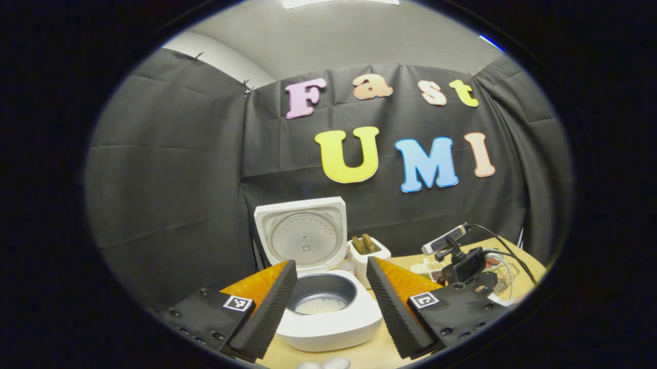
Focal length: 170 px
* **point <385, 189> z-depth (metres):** 0.830
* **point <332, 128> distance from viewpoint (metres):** 0.894
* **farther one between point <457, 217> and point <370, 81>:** point <370, 81>
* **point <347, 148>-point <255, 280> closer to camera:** point <255, 280>
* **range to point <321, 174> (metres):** 0.892
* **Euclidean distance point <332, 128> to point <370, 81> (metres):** 0.488
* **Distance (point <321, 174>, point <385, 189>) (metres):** 0.357
